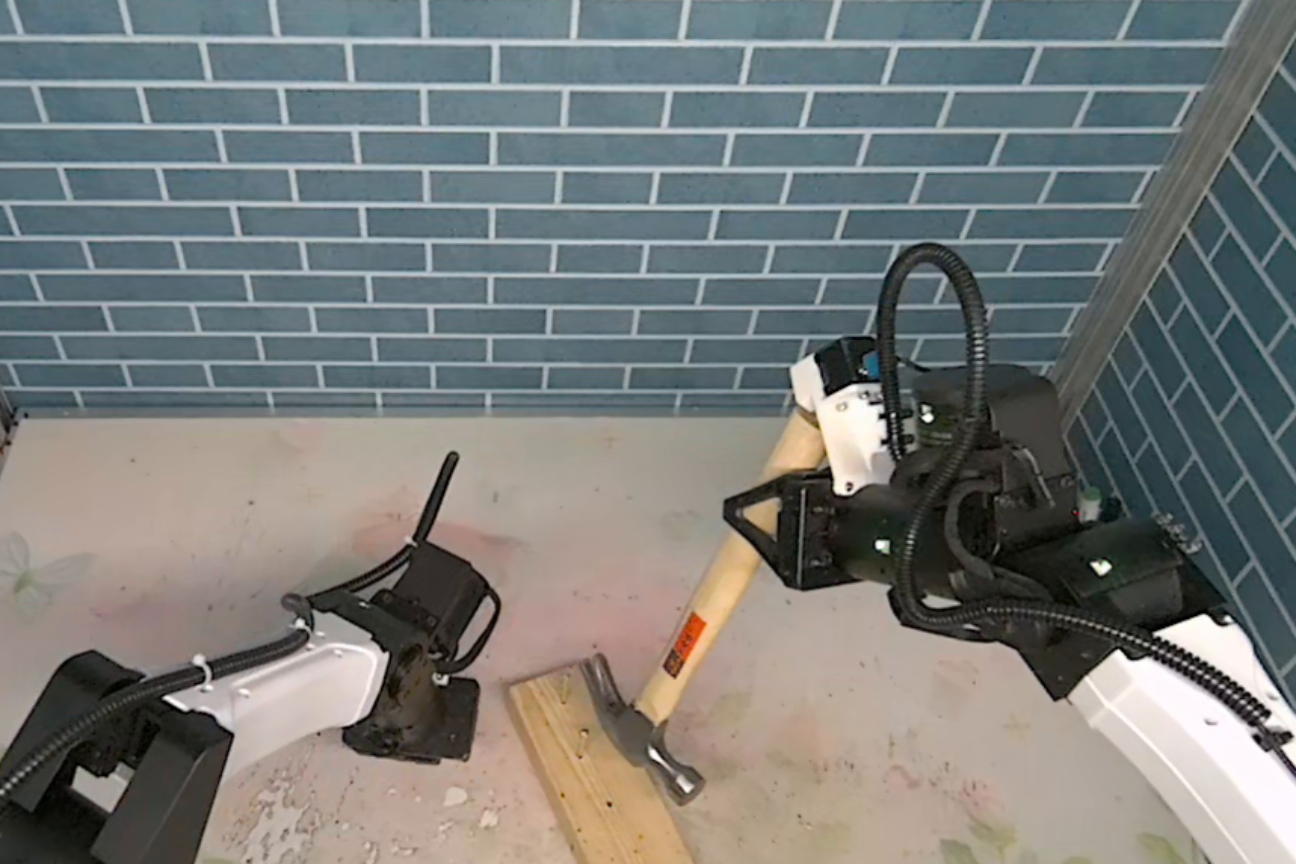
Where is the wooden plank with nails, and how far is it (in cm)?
(618, 814), 89.8 cm
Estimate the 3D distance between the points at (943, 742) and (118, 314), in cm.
91.6
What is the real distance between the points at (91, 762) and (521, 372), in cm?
77.3
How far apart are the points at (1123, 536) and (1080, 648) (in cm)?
6.8
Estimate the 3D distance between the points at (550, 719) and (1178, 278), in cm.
74.5
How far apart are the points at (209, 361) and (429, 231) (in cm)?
31.0
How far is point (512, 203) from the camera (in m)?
1.061
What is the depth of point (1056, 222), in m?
1.087
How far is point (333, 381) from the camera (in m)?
1.246
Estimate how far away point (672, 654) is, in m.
0.813
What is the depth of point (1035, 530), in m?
0.555
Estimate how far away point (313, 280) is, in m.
1.132
